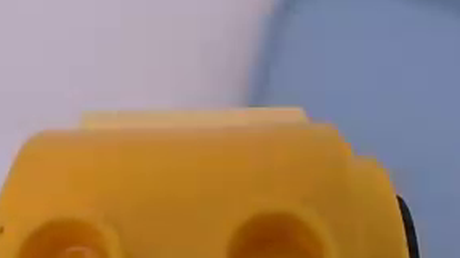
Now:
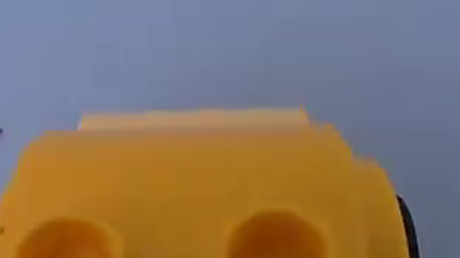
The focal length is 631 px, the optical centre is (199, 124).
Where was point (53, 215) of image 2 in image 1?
moved
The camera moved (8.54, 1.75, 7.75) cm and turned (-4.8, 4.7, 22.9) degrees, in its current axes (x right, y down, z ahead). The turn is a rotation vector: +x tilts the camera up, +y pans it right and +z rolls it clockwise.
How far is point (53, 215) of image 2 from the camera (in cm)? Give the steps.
Same point in image 1: it moved, so can't triangulate
Depth ≈ 6.8 cm
